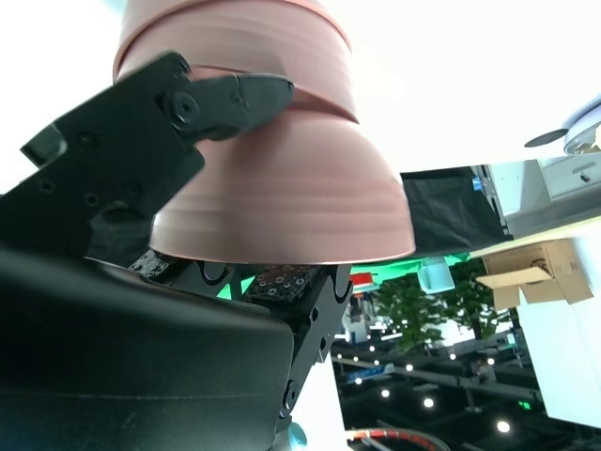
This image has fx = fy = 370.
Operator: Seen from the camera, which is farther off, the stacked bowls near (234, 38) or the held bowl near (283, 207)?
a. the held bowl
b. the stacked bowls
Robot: b. the stacked bowls
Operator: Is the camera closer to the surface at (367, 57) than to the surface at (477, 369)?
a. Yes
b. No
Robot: a. Yes
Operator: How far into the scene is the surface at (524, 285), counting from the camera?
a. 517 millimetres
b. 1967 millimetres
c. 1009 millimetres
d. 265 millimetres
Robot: b. 1967 millimetres
